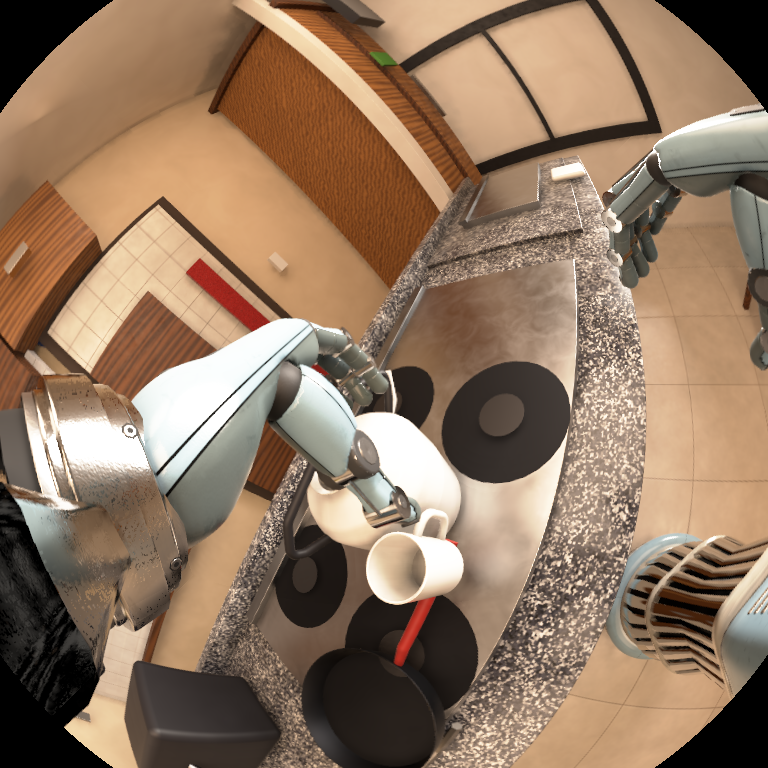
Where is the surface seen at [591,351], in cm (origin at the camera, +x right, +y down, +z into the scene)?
(41.7, -6.5, 46.1)

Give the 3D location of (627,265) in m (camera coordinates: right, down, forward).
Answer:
(0.174, -0.084, 0.136)

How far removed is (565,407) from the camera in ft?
1.364

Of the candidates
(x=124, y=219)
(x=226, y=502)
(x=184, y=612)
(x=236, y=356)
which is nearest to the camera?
(x=226, y=502)

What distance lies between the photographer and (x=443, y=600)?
0.346 metres

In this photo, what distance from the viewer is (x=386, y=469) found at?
1.096ft

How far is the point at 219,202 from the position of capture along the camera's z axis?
4.606 ft

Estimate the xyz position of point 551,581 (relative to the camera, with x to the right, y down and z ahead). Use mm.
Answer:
(244, 288, 291)

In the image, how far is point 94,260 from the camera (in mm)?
842

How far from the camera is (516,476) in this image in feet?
1.337

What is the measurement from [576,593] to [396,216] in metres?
2.088

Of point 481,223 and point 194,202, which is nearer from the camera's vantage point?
point 481,223

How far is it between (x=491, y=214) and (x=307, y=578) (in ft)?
4.540

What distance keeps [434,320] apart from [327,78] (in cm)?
164.4

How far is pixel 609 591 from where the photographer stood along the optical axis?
0.736 feet

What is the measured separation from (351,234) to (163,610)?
2.369 meters

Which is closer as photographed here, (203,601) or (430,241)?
(430,241)

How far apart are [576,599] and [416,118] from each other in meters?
2.171

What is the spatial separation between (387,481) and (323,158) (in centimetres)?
211.8

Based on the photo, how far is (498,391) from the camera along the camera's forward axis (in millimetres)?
529

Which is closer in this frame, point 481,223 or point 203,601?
point 481,223

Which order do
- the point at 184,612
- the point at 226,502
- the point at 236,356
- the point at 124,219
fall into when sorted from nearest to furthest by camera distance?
the point at 226,502 → the point at 236,356 → the point at 124,219 → the point at 184,612

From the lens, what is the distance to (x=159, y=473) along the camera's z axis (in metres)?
0.044
